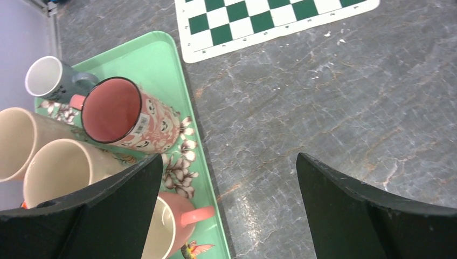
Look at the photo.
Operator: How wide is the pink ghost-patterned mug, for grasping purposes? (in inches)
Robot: about 3.0 in
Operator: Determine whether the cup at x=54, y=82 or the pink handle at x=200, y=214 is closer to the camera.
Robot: the pink handle
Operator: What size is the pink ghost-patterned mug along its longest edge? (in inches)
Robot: about 5.2 in
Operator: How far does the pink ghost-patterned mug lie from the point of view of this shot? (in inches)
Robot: about 12.4 in
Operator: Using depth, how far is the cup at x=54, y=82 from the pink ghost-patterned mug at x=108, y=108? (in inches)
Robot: about 5.4 in
